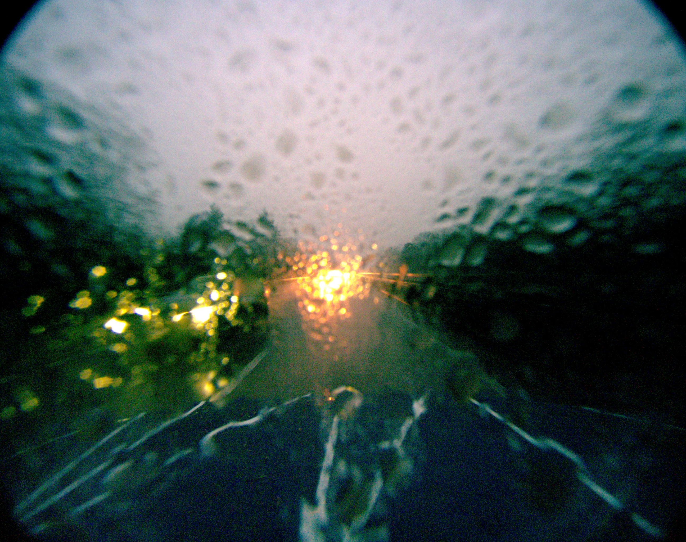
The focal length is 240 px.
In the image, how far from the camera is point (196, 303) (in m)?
5.27

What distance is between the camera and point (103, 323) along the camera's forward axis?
30.7ft

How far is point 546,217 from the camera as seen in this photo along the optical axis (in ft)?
163

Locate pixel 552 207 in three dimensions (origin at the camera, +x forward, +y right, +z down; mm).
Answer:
(39229, 33836, -10774)

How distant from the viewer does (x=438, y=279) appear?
32.4 ft

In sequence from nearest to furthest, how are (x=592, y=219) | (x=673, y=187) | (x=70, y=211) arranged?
(x=673, y=187) → (x=70, y=211) → (x=592, y=219)

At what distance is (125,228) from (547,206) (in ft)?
211

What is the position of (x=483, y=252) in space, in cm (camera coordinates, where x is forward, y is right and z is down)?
(5430, 3139, -487)

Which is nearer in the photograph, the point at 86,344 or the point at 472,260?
the point at 86,344

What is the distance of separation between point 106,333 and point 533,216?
177 ft

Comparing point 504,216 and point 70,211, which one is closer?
point 70,211

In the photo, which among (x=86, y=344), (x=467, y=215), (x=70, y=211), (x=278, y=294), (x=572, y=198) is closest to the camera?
(x=86, y=344)

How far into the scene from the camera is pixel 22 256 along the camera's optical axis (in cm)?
1982

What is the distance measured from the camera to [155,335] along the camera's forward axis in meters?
5.01

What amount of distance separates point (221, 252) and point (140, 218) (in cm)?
1599

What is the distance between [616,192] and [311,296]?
3508cm

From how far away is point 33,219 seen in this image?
2238 centimetres

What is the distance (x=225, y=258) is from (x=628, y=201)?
1953 inches

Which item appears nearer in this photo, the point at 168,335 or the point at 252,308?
the point at 168,335

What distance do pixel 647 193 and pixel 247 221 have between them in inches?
2672

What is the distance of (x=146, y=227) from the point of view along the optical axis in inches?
1429

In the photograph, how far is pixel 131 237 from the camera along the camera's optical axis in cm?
3409

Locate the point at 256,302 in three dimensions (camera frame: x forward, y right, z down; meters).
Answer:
(7.70, -2.82, 0.93)
